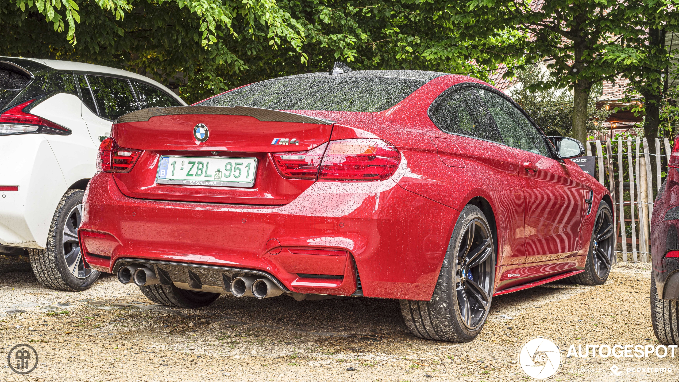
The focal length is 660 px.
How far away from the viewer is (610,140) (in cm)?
806

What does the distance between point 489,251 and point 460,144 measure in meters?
0.64

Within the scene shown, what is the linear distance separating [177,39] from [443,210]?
644 centimetres

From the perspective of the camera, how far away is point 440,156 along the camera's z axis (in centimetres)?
334

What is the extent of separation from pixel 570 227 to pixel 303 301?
2.05 meters

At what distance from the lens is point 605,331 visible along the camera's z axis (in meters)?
4.01

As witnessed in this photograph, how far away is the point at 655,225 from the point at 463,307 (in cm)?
103

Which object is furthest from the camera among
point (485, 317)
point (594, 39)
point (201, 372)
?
point (594, 39)

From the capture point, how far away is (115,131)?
342 cm

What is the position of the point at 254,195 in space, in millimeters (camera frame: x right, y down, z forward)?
(-389, 22, 3004)

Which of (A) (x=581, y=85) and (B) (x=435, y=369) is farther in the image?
(A) (x=581, y=85)

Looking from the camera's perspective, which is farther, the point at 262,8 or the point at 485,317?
the point at 262,8

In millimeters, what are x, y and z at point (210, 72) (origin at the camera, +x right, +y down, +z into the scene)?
(-1892, -1737, 9688)

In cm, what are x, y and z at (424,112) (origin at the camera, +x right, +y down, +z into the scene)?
(45, -41, 347)

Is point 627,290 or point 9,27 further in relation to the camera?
point 9,27

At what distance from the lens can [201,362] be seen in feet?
10.2

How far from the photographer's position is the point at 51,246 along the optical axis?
189 inches

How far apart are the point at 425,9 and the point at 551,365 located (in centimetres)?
806

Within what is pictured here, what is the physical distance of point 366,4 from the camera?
1074 centimetres

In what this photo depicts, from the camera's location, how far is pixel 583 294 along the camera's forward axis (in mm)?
5348

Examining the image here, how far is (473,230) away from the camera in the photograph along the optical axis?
3547 mm

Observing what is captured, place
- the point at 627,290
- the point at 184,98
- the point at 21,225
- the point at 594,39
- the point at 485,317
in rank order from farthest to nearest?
the point at 184,98 → the point at 594,39 → the point at 627,290 → the point at 21,225 → the point at 485,317

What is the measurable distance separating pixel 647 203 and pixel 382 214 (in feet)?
18.9
